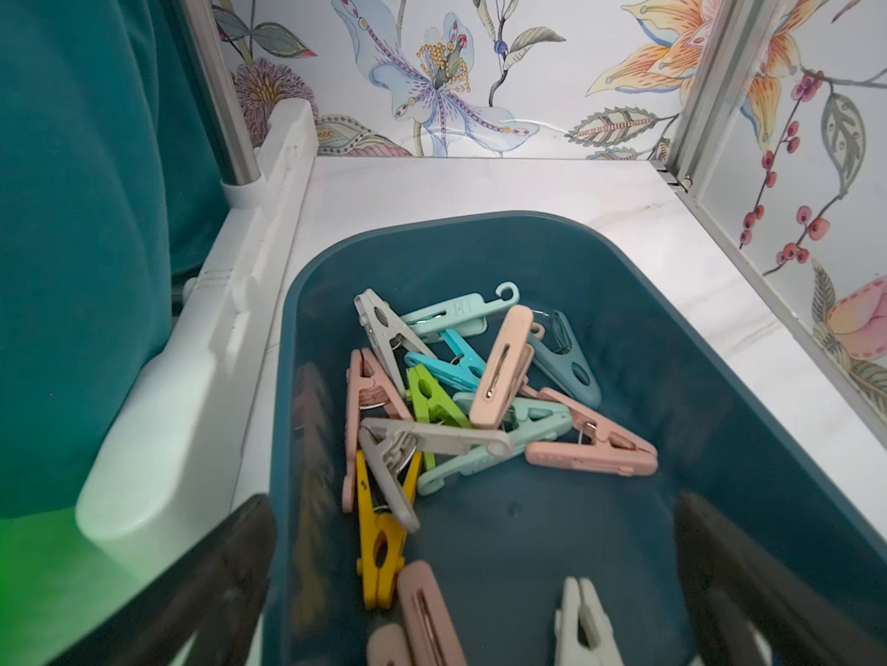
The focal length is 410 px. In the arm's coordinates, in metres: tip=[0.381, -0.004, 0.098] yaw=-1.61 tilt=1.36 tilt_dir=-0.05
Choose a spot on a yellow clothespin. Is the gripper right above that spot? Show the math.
Yellow clothespin: pixel (383, 529)
Spot straight below the gripper: (464, 624)
Offset right in the picture ~ -0.032 m
Offset up in the picture ~ 0.026 m
Picture right, in the arm's axes = (cos(yaw), sin(yaw)) = (cos(-1.61), sin(-1.61)) = (-0.039, -0.999)
Picture up, in the arm's axes = (-sin(yaw), cos(yaw)) = (0.999, -0.039)
Move = offset right * picture right + offset up * picture up = -0.032 * (-0.039, -0.999) + 0.026 * (0.999, -0.039) = (0.027, 0.031) m
New position = tip + move = (0.381, -0.004) + (0.027, 0.031) = (0.408, 0.027) m
Length of the move = sqrt(0.027**2 + 0.031**2) = 0.041 m
Lined up (within 0.02 m)? 0.041 >= 0.02, so no
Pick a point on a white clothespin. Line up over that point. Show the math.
White clothespin: pixel (580, 610)
Spot straight below the gripper: (464, 624)
Offset right in the picture ~ 0.041 m
Offset up in the picture ~ 0.004 m
Picture right, in the arm's axes = (cos(yaw), sin(yaw)) = (cos(-1.61), sin(-1.61)) = (-0.039, -0.999)
Picture up, in the arm's axes = (-sin(yaw), cos(yaw)) = (0.999, -0.039)
Move = offset right * picture right + offset up * picture up = 0.041 * (-0.039, -0.999) + 0.004 * (0.999, -0.039) = (0.002, -0.041) m
New position = tip + move = (0.381, -0.004) + (0.002, -0.041) = (0.383, -0.045) m
Length of the move = sqrt(0.002**2 + (-0.041)**2) = 0.041 m
Lined up before moving (within 0.02 m)? 0.041 >= 0.02, so no
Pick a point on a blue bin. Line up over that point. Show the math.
Blue bin: pixel (520, 527)
Spot straight below the gripper: (464, 624)
Offset right in the picture ~ 0.023 m
Offset up in the picture ~ 0.031 m
Picture right, in the arm's axes = (cos(yaw), sin(yaw)) = (cos(-1.61), sin(-1.61)) = (-0.039, -0.999)
Picture up, in the arm's axes = (-sin(yaw), cos(yaw)) = (0.999, -0.039)
Move = offset right * picture right + offset up * picture up = 0.023 * (-0.039, -0.999) + 0.031 * (0.999, -0.039) = (0.030, -0.024) m
New position = tip + move = (0.381, -0.004) + (0.030, -0.024) = (0.411, -0.028) m
Length of the move = sqrt(0.030**2 + (-0.024)**2) = 0.038 m
Lined up before moving (within 0.02 m)? 0.038 >= 0.02, so no
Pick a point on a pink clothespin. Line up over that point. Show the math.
Pink clothespin: pixel (616, 451)
Spot straight below the gripper: (464, 624)
Offset right in the picture ~ 0.068 m
Offset up in the picture ~ 0.059 m
Picture right, in the arm's axes = (cos(yaw), sin(yaw)) = (cos(-1.61), sin(-1.61)) = (-0.039, -0.999)
Picture up, in the arm's axes = (-sin(yaw), cos(yaw)) = (0.999, -0.039)
Move = offset right * picture right + offset up * picture up = 0.068 * (-0.039, -0.999) + 0.059 * (0.999, -0.039) = (0.056, -0.070) m
New position = tip + move = (0.381, -0.004) + (0.056, -0.070) = (0.437, -0.074) m
Length of the move = sqrt(0.056**2 + (-0.070)**2) = 0.090 m
Lined up before moving (within 0.02 m)? 0.090 >= 0.02, so no
